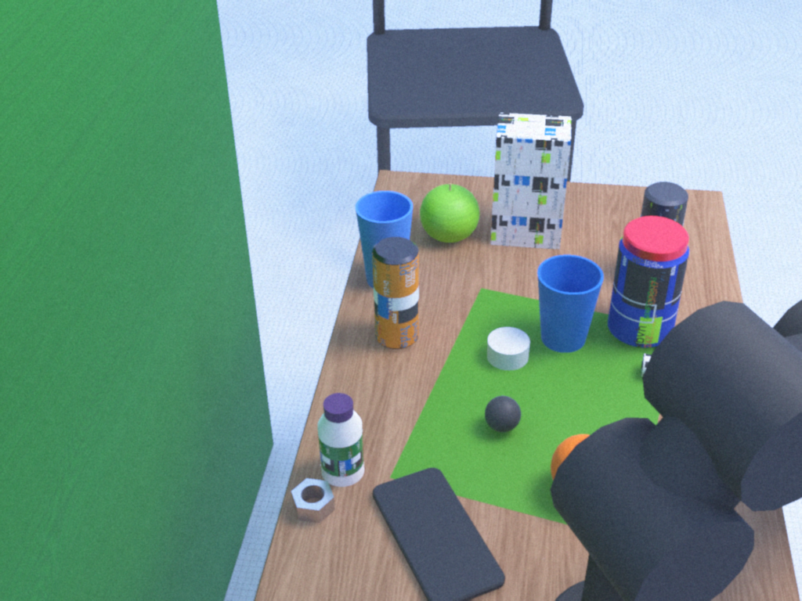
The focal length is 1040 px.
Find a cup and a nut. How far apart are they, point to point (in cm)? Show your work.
Cup: pixel (565, 307), depth ≈ 118.7 cm
Nut: pixel (313, 492), depth ≈ 106.4 cm
Difference across the image ≈ 33.6 cm
Depth difference = 118.7 - 106.4 = 12.3 cm
Straight-line distance = sqrt(difference across the image^2 + depth difference^2) = sqrt(33.6^2 + 12.3^2) = 35.8 cm
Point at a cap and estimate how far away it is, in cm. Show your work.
Location: (507, 348)
Opposite edges: (487, 348), (529, 348)
Apparent size = 529 - 487 = 42 px
Actual size ≈ 4.8 cm
Depth = focal length * actual size / apparent size = 1040 * 4.8 / 42 = 118.9 cm
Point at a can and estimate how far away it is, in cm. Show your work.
Location: (395, 292)
Opposite edges: (395, 236), (395, 348)
Apparent size = 348 - 236 = 112 px
Actual size ≈ 13.9 cm
Depth = focal length * actual size / apparent size = 1040 * 13.9 / 112 = 129.1 cm
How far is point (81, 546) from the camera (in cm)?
112.4
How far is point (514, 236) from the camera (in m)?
1.401
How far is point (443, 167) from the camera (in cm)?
278.9
